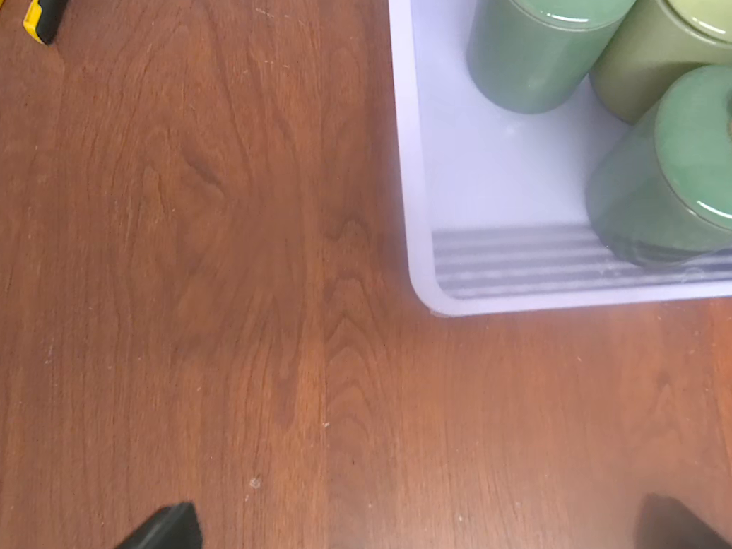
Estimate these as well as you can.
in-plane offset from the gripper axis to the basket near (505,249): 2.0 in right / 1.7 in down
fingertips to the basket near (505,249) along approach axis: 7.7 in
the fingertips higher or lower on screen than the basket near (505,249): Lower
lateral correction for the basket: Right
